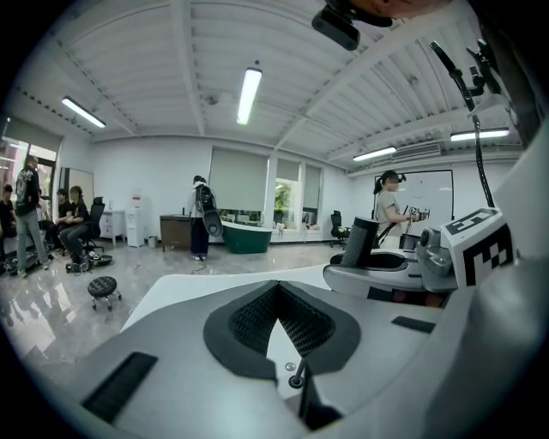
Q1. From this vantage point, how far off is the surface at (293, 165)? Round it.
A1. 381 cm

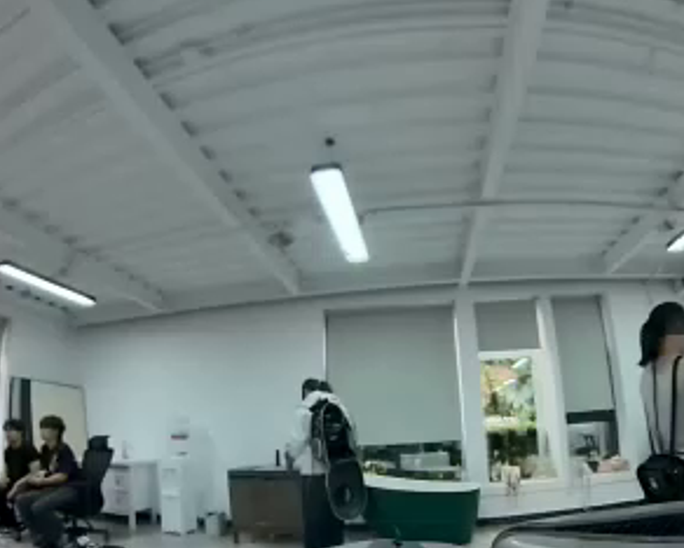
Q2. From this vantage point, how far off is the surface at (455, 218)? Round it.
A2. 316 cm

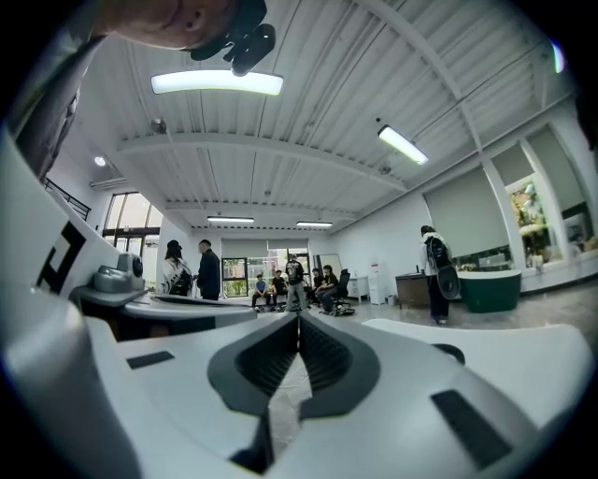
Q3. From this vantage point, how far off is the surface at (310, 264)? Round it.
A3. 542 cm

